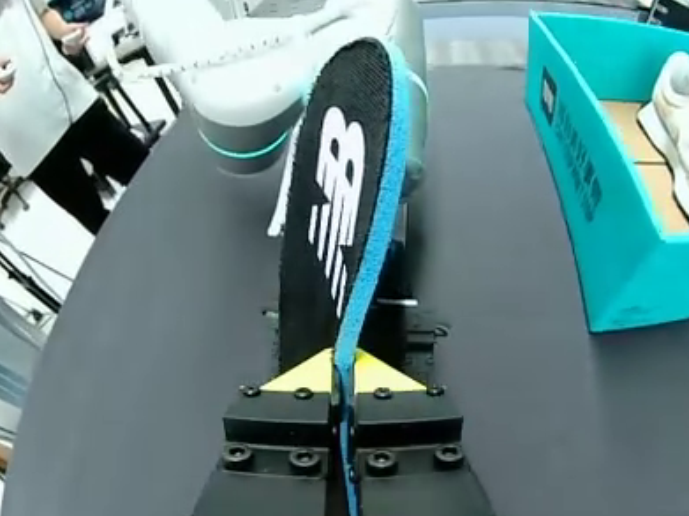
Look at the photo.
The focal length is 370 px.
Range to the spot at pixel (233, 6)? 1.603 m
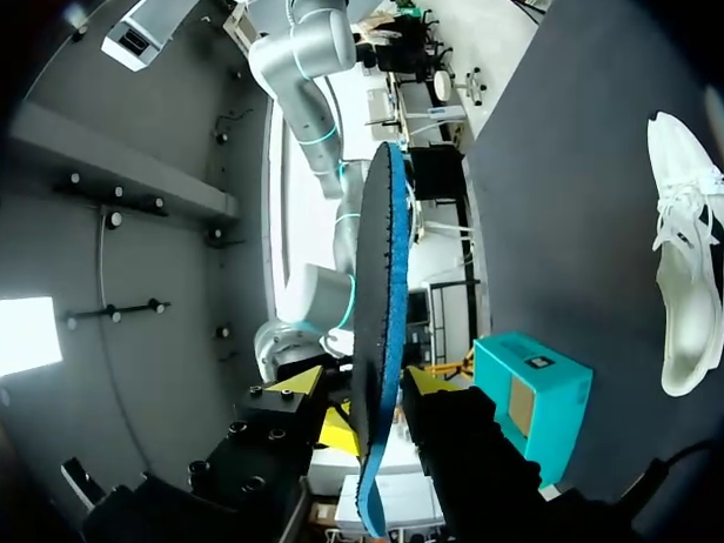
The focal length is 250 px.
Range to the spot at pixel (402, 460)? 2.572 m
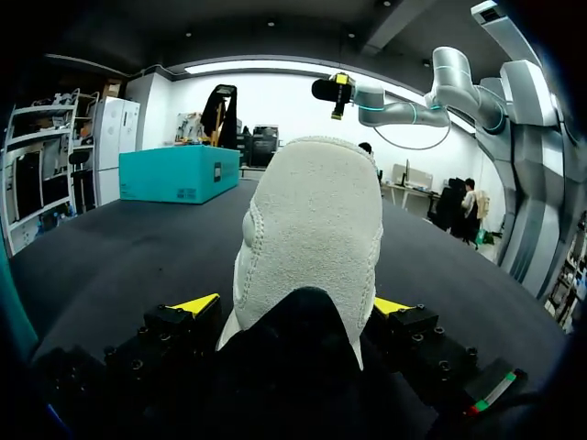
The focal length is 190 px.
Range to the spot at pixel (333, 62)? 2.192 m
